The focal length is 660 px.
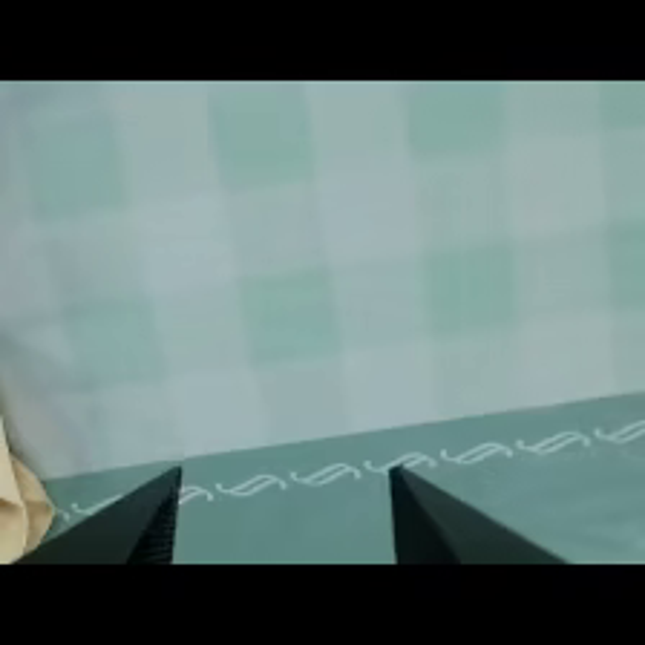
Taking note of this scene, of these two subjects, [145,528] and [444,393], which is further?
[444,393]

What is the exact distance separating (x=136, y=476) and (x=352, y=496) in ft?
0.355

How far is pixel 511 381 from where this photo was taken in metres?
0.317

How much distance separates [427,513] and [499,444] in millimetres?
179

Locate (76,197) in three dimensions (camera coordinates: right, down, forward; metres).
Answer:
(-0.092, -0.073, 0.299)

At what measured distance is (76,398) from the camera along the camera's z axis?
32.0 centimetres

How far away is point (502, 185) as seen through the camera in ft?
0.969

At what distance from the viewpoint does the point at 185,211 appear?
0.985 ft

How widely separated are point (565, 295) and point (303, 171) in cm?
13.4

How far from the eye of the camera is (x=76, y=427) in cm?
32.3

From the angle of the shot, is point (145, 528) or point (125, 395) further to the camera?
point (125, 395)

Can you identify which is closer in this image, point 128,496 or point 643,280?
point 128,496

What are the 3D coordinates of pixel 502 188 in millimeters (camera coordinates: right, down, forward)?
(100, -76, 296)

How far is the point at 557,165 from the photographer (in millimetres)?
294

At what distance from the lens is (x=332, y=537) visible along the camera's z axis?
1.099 ft

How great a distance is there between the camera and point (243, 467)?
0.328 metres

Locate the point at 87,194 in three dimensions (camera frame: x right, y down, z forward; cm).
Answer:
(-8.7, -7.4, 29.9)

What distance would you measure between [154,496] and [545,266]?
0.721 feet

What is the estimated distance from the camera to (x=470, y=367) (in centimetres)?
31.5

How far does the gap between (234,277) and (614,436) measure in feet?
0.656

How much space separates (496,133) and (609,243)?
0.073m
